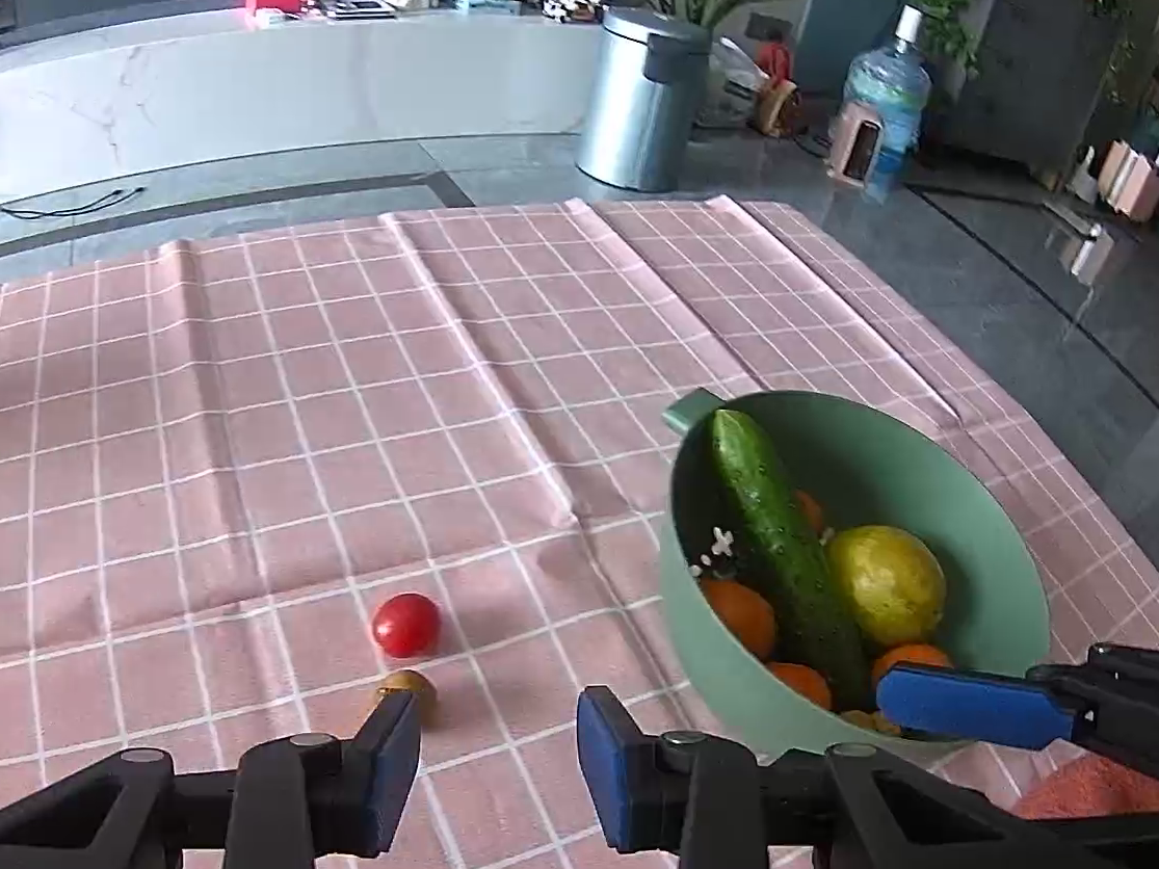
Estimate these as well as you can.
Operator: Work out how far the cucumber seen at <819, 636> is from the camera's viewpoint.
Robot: 32.2 centimeters
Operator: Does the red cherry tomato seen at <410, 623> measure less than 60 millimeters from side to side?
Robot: Yep
